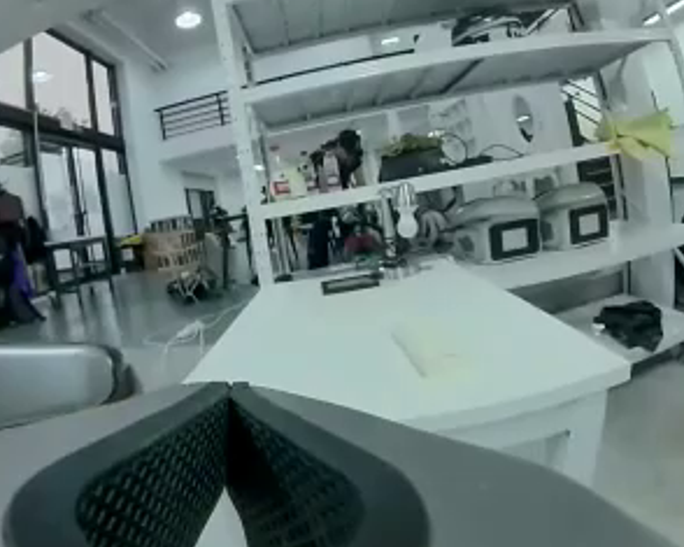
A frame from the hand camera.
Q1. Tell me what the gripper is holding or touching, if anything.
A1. The gripper's dark textured fingers are together at the tips, and it doesn't appear to be holding anything.

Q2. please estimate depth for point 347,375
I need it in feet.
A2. I'd estimate 1.7 ft.

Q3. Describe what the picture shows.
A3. A wide-angle view past two dark gripper fingers shows a white table with a pale, flat item on it, white shelves holding assorted objects including two similar grey machines, and a high-ceilinged room with tall windows on the left.

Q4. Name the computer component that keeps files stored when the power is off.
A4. The hard drive or SSD

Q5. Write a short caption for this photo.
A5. A gripper faces a white table beside cluttered metal shelves in a bright workshop.

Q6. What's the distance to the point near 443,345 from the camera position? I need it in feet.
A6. Its depth is about 1.9 ft.

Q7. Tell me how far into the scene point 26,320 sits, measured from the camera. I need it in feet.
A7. 8.2 ft from the camera.

